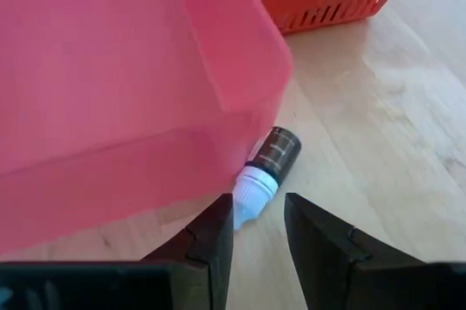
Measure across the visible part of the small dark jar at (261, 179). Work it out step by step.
Actual size: about 1.7 cm
Endpoints: (243, 168), (277, 189)
Apparent size = sqrt((277 - 243)^2 + (189 - 168)^2) = 40 px
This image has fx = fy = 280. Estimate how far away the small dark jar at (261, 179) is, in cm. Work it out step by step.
Depth = focal length * actual size / apparent size = 280 * 1.7 / 40 = 11.9 cm
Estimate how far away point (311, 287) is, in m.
0.080
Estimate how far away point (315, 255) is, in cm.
7.6
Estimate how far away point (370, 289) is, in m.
0.052
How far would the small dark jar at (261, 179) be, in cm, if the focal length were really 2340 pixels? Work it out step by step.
Depth = focal length * actual size / apparent size = 2340 * 1.7 / 40 = 99.5 cm
